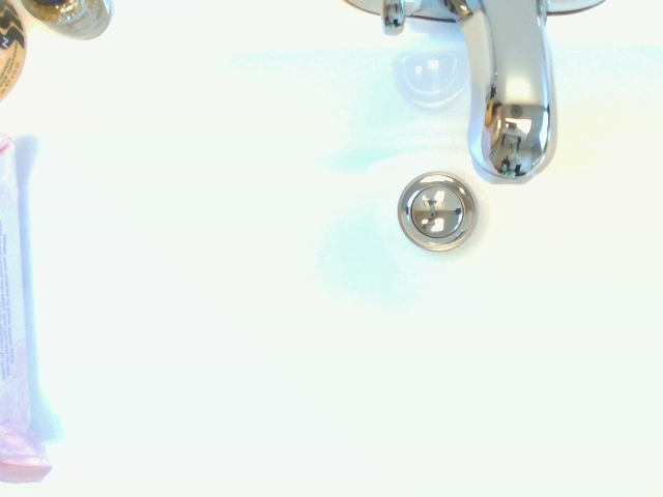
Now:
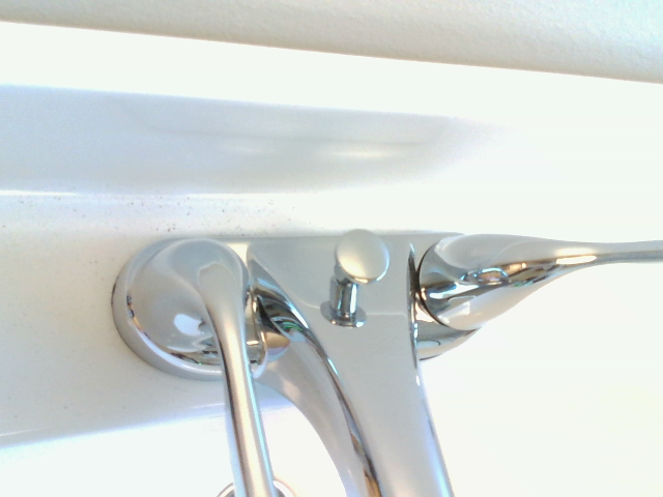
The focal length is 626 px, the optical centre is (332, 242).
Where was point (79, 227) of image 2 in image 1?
out of view
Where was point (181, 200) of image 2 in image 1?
out of view
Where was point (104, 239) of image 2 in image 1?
out of view
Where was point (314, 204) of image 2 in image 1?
out of view
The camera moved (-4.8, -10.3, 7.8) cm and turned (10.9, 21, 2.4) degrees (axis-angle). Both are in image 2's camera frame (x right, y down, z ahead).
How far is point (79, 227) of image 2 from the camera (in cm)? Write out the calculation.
Same point in image 1: out of view, so can't triangulate
Depth ~ 44.5 cm
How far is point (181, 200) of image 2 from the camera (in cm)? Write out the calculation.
Same point in image 1: out of view, so can't triangulate
Depth ~ 46.9 cm
